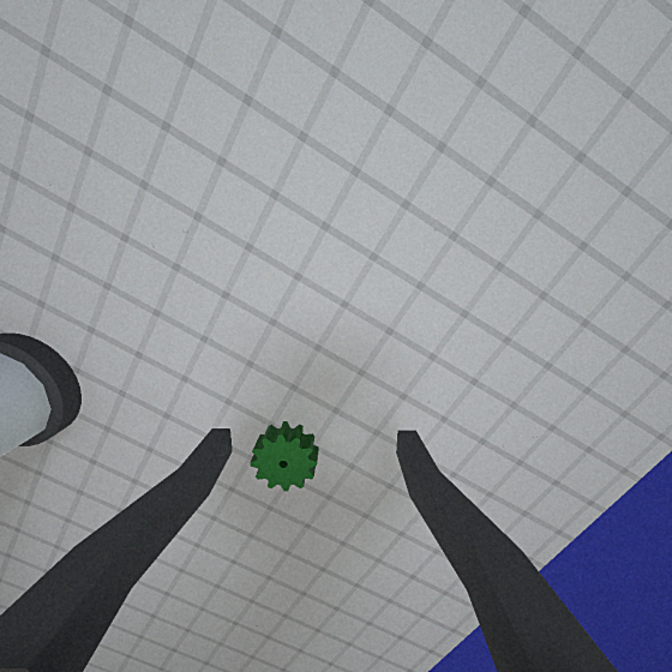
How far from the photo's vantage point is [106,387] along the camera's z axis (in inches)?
9.64

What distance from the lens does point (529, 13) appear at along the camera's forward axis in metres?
0.170

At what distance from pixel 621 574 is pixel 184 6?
2414mm

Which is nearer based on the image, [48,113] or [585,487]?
[48,113]

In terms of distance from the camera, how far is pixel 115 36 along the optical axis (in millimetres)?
179

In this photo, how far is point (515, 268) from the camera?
8.24 inches

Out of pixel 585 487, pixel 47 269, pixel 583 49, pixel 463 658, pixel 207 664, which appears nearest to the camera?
pixel 583 49

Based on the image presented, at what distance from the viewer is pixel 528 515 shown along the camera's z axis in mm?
268

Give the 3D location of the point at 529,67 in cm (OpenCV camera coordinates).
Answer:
(11.3, -15.6, 17.7)

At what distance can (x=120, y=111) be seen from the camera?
19.0cm

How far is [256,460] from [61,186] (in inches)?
9.21

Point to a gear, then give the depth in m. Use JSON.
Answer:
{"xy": [285, 456], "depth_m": 0.236}

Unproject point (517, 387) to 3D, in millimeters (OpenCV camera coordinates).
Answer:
(140, 39, 234)

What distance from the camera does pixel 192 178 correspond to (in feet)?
0.654

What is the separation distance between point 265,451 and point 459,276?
193 millimetres

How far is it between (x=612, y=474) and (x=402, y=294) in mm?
237

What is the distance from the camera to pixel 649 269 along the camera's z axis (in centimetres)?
20.7

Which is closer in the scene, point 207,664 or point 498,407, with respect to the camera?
point 498,407
